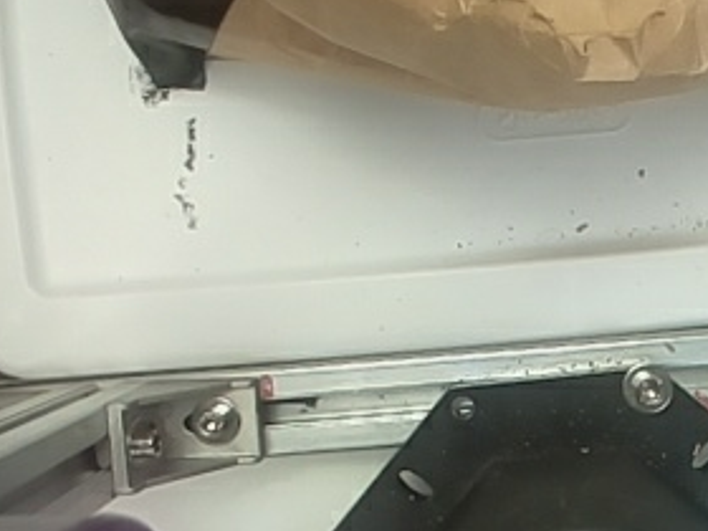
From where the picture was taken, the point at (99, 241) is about 26.9 cm away.
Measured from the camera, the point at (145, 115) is 26.7 cm away.
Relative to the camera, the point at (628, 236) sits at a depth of 24.4 cm.
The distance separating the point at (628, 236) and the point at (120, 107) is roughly 16.1 cm.
